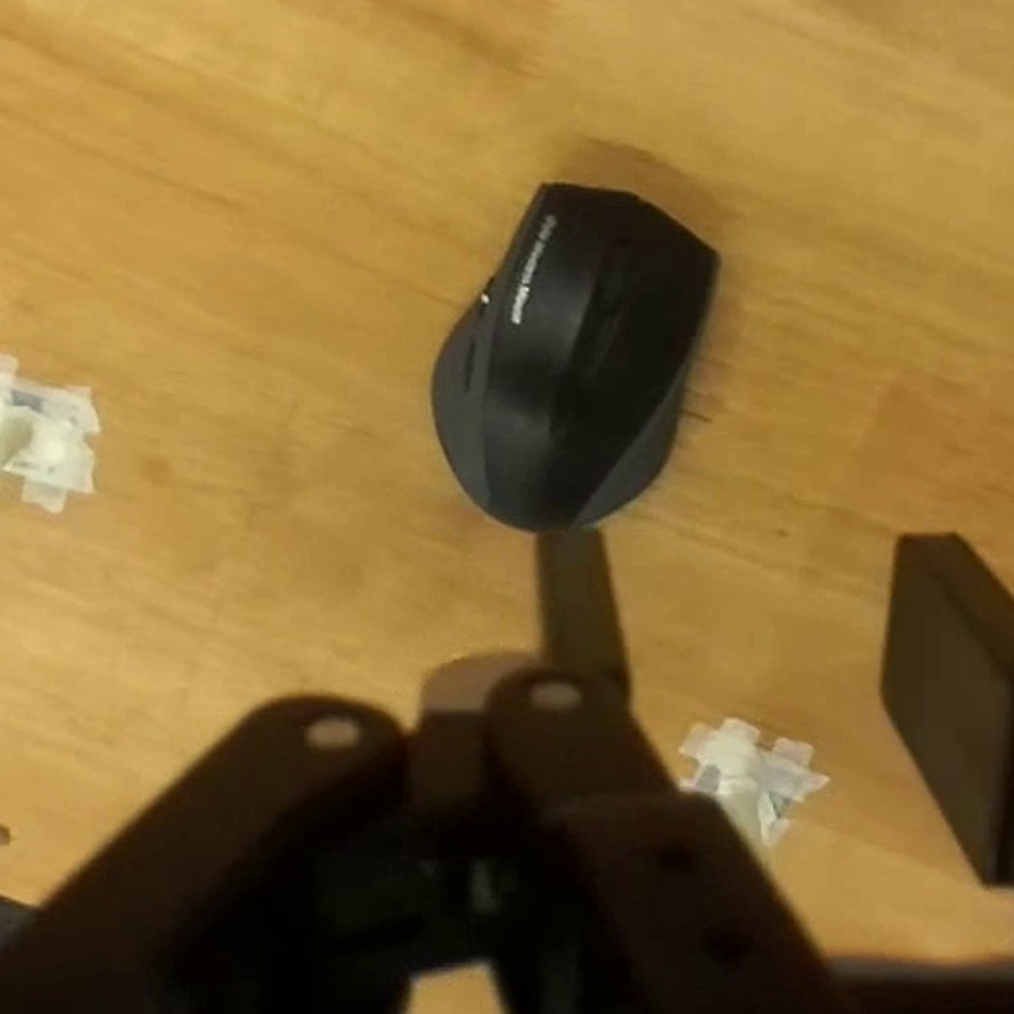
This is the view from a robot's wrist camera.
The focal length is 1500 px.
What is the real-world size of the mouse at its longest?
0.096 metres
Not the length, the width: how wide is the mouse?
0.066 metres
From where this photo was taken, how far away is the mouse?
0.400 metres
